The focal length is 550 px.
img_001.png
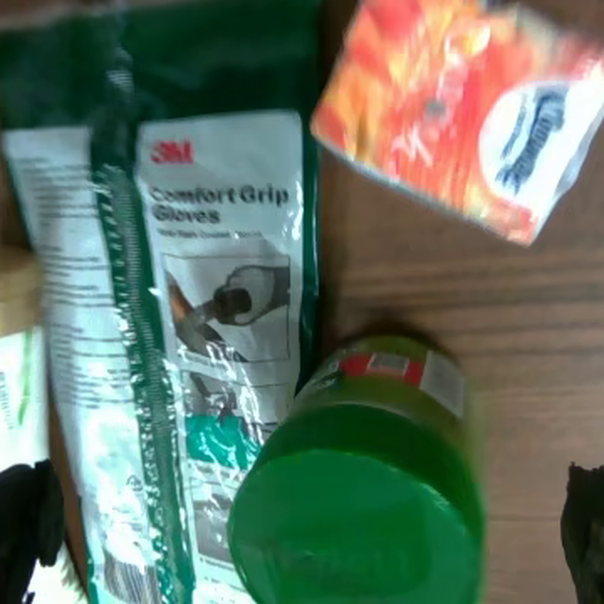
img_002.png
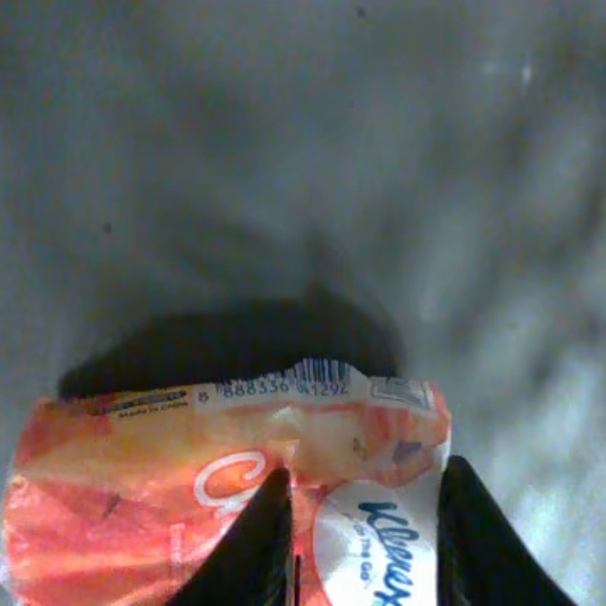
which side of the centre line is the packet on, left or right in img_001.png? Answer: Right
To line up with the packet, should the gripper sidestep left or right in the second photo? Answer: Left
